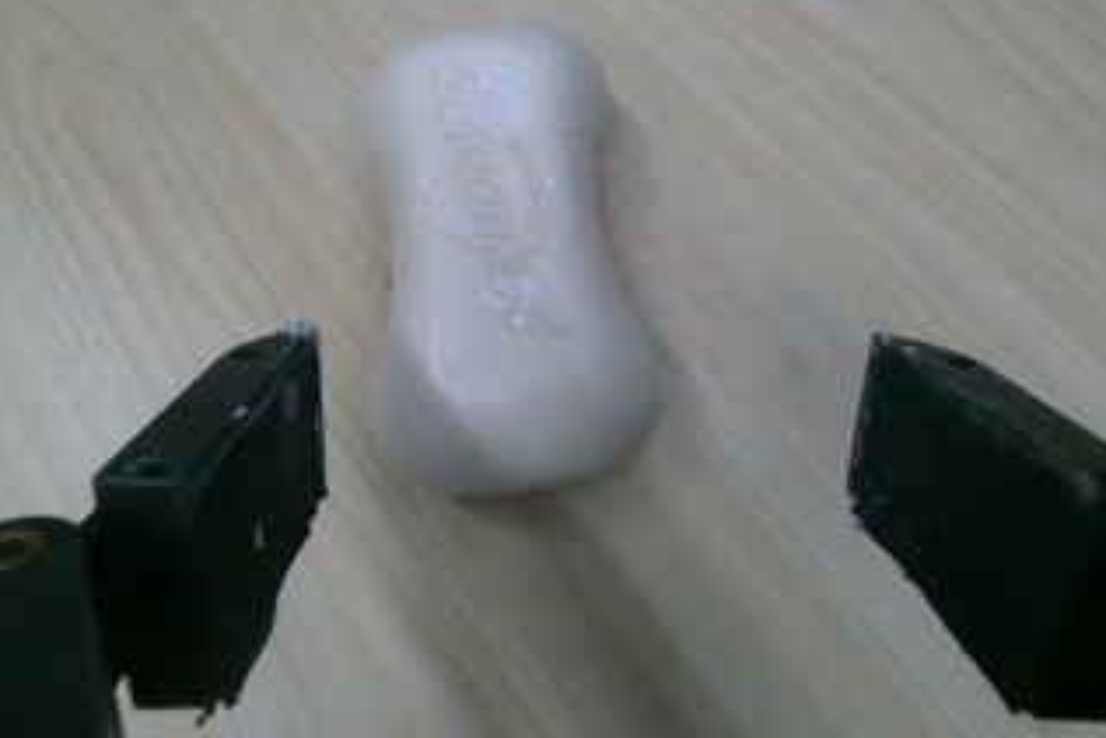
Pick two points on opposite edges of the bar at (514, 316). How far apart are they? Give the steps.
Physical size: about 8.7 cm
Edge pixels: (504, 26), (521, 491)
Size in the image = sqrt((521 - 504)^2 + (491 - 26)^2) = 465 px
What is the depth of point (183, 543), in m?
0.065
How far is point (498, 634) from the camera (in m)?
0.139
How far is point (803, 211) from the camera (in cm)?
16.6
